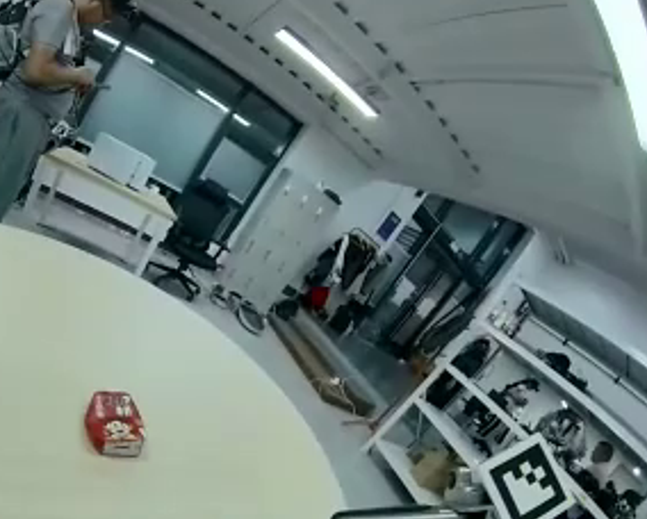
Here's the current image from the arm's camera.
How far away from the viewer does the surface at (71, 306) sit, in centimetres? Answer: roughly 49.6 centimetres
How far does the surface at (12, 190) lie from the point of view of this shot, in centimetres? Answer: roughly 126.1 centimetres
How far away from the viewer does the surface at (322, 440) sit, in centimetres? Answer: roughly 232.2 centimetres
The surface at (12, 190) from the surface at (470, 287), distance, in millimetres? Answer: roughly 7402 millimetres
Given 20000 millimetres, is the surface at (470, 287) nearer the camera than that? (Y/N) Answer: Y
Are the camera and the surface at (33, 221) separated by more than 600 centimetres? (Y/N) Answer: N
